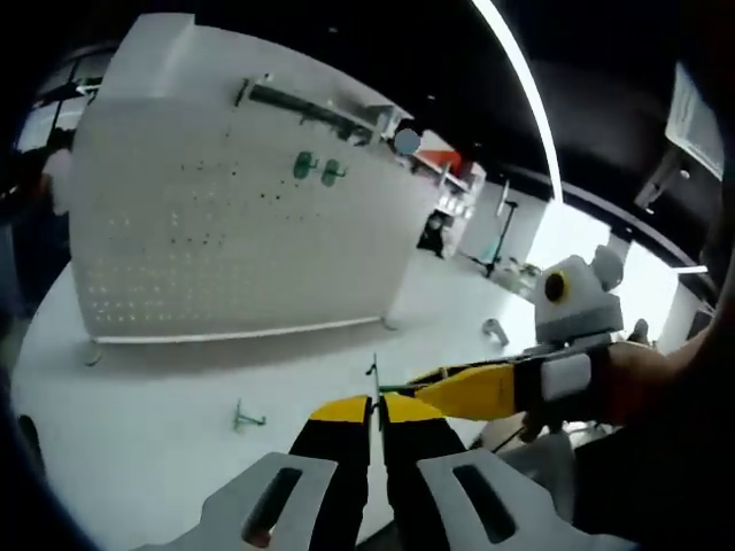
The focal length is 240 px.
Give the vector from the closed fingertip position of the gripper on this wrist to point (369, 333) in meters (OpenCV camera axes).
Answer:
(-0.002, 0.076, 0.451)

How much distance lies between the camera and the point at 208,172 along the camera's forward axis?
9.89 inches

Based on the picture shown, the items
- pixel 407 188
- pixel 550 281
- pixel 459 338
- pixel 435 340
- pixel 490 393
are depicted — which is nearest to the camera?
pixel 490 393

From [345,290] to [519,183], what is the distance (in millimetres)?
6034

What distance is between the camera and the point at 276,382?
0.339m

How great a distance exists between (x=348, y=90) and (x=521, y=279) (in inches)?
142.78

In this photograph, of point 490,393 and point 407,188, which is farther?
point 407,188

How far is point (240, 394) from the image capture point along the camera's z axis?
290 millimetres

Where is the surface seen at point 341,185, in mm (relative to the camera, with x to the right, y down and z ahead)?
(-51, -164, 398)

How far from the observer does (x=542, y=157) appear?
308.4 cm

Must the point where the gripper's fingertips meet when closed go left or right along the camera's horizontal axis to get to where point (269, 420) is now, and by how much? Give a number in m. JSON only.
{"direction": "left", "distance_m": 0.135}

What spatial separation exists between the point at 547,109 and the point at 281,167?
3286 millimetres

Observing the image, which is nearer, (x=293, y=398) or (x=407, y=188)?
(x=293, y=398)

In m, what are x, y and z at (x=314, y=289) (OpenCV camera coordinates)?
(-0.112, 0.018, 0.470)

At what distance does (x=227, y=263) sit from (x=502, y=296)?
5.158 feet

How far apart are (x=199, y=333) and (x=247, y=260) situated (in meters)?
0.162

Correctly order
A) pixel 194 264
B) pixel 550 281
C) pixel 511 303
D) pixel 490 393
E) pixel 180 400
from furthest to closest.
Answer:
pixel 511 303 > pixel 194 264 > pixel 180 400 > pixel 550 281 > pixel 490 393

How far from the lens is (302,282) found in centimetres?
44.4

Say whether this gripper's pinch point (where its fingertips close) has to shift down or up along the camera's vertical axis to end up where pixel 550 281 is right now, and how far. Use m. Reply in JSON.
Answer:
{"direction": "up", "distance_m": 0.049}

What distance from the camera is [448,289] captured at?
115.2 centimetres

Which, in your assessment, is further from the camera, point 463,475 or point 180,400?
point 180,400

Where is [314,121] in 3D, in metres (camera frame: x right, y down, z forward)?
(-0.681, -1.906, 2.416)

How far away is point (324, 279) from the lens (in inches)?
18.67

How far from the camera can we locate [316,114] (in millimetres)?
2256

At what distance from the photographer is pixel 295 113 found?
221.7 cm

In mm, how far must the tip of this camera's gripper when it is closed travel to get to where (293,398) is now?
262

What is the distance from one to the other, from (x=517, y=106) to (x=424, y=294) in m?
3.054
